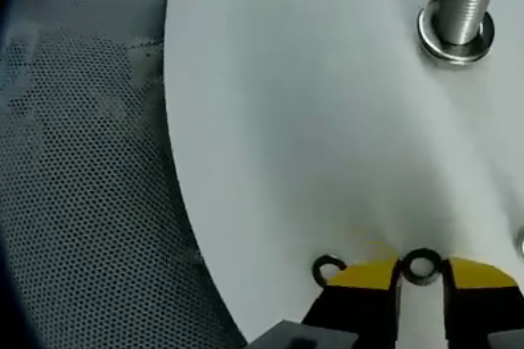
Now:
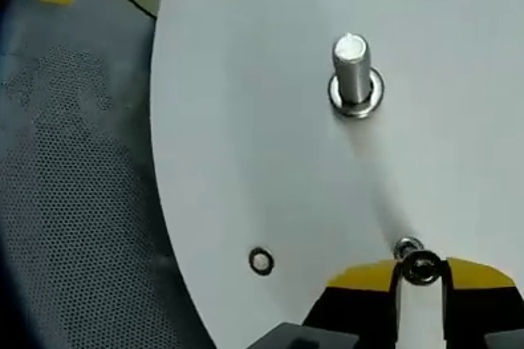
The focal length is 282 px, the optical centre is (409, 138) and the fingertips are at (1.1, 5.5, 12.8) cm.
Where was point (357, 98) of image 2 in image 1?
[464, 38]
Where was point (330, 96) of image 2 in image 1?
[421, 35]
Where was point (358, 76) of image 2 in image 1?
[471, 4]
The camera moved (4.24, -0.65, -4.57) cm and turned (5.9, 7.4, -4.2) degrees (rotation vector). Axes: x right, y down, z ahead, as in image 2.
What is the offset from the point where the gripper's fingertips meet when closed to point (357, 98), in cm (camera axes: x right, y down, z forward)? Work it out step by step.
In image 1: (464, 38)
Lens distortion: small
Without the rotation = (464, 38) rotated by (-5.9, -7.4, 4.2) degrees = (432, 74)
Disparity in x = 432 - 357 = 75 px
Pixels from centre = 432 - 409 = 23 px
Depth = (focal length · move right - pixels from centre · move ahead) / disparity = (282 · 4.24 - 23 · (-4.57)) / 75 = (1195.68 - (-105.11)) / 75 = 1300.79 / 75 = 17.3 cm
Right of the camera = (x - centre x) · depth / focal length = (357 - 409) · 17.3 / 282 = -3.2 cm
Down from the camera = (y - centre y) · depth / focal length = (98 - 138) · 17.3 / 282 = -2.5 cm
Offset = (right, down, depth) - fingertips = (-3.2, -2.5, 17.3) - (1.1, 5.5, 12.8) = (-4.3, -8.0, 4.5) cm
If I closed now, would that point be between the fingertips? no
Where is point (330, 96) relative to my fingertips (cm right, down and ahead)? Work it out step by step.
In image 1: (421, 35)
Lens distortion: small
Without the rotation = (421, 35) rotated by (-5.9, -7.4, 4.2) degrees = (391, 67)
Disparity in x = 391 - 330 = 61 px
Pixels from centre = 391 - 409 = -18 px
Depth = (focal length · move right - pixels from centre · move ahead) / disparity = (282 · 4.24 - (-18) · (-4.57)) / 61 = (1195.68 - 82.26) / 61 = 1113.42 / 61 = 18.3 cm
Right of the camera ≈ -5.3 cm
Down from the camera ≈ -2.8 cm
Offset = (right, down, depth) - fingertips = (-5.3, -2.8, 18.3) - (1.1, 5.5, 12.8) = (-6.4, -8.3, 5.5) cm
If I closed now, would that point be between the fingertips? no
